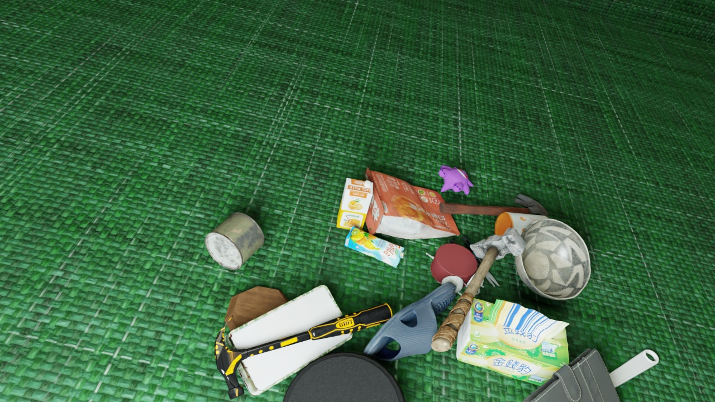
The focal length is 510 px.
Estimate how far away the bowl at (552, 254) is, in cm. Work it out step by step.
Edge pixels: (552, 218), (552, 299)
Actual span across the view: about 18.0 cm
Span in the image = 299 - 218 = 81 px
Depth = focal length * actual span / span in the image = 510 * 18.0 / 81 = 113.3 cm
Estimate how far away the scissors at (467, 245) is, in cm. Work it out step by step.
Edge pixels: (453, 239), (498, 286)
Actual span across the view: about 14.8 cm
Span in the image = sqrt((498 - 453)^2 + (286 - 239)^2) = 65 px
Depth = focal length * actual span / span in the image = 510 * 14.8 / 65 = 116.1 cm
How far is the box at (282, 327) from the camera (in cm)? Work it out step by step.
Edge pixels: (238, 367), (341, 315)
Actual span across the view: about 20.2 cm
Span in the image = sqrt((341 - 238)^2 + (367 - 315)^2) = 115 px
Depth = focal length * actual span / span in the image = 510 * 20.2 / 115 = 89.6 cm
